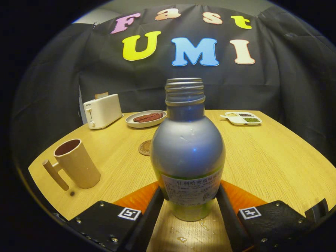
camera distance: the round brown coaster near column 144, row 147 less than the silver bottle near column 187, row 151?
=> no
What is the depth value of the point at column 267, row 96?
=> 563 mm
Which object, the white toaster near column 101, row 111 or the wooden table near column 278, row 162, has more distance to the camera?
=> the white toaster
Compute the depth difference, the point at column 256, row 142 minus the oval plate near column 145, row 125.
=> -195 mm
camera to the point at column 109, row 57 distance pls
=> 763 mm
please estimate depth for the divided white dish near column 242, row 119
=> 431 mm
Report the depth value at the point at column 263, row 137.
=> 285 mm
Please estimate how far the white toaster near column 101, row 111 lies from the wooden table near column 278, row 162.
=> 689 mm
